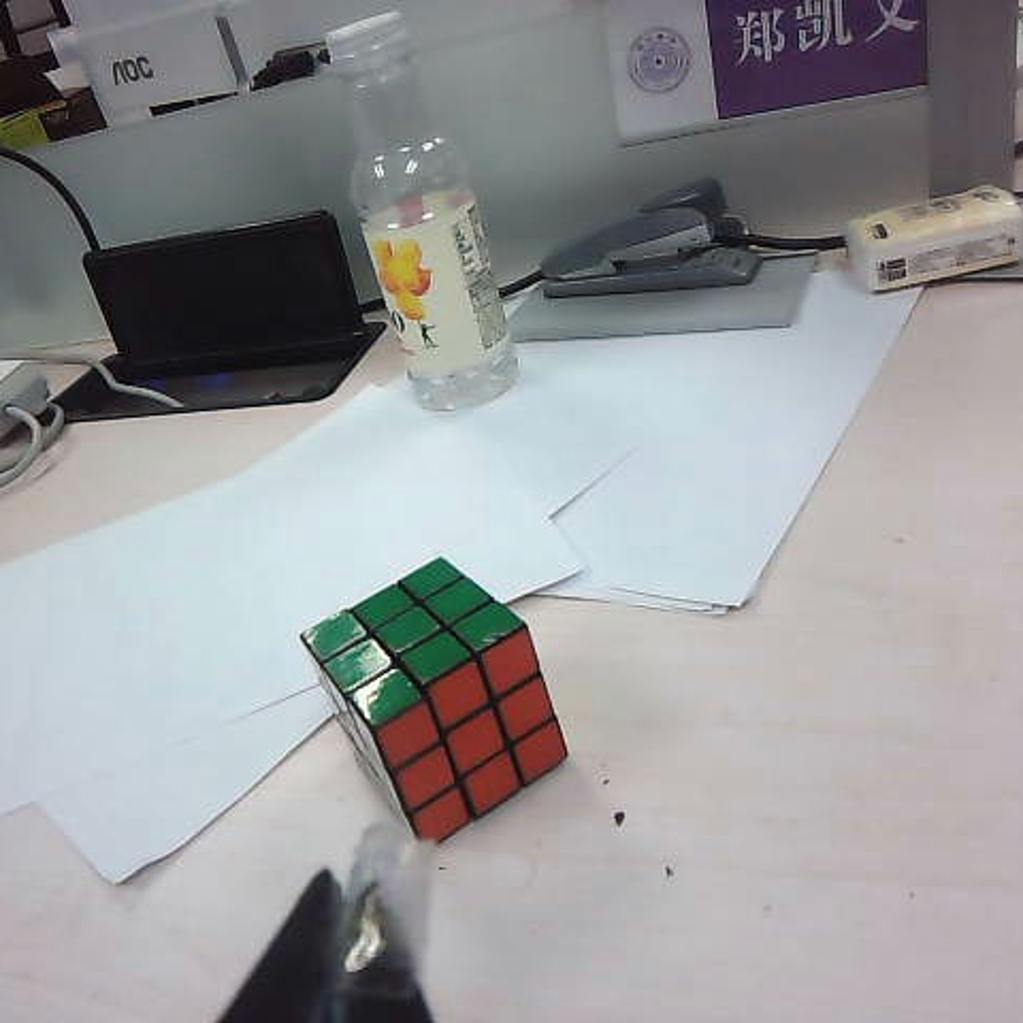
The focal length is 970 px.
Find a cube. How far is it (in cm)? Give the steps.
Position in the image: (429, 670)
Edges: (385, 589), (502, 802)
Apparent size = √((502 - 385)² + (802 - 589)²) = 243 px
Real size ≈ 7.8 cm
Distance from the camera = focal length · real size / apparent size = 970 · 7.8 / 243 = 31.1 cm
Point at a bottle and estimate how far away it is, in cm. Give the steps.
Position in the image: (414, 203)
Edges: (364, 230), (471, 195)
Apparent size = √((471 - 364)² + (230 - 195)²) = 113 px
Real size ≈ 6.0 cm
Distance from the camera = focal length · real size / apparent size = 970 · 6.0 / 113 = 51.5 cm
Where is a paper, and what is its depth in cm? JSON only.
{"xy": [103, 651], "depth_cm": 45.2}
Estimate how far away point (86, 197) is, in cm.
77.9
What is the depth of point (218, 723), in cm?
38.6
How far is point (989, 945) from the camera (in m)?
0.238
